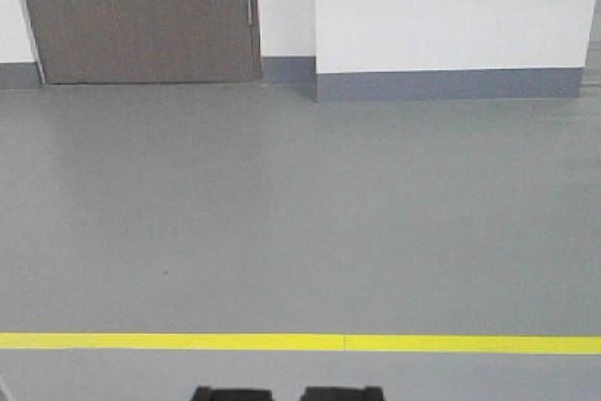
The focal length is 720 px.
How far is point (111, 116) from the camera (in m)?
2.747
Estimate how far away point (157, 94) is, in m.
2.930
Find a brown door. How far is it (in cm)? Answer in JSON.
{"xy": [135, 9], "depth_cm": 287.9}
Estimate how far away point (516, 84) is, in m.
2.655
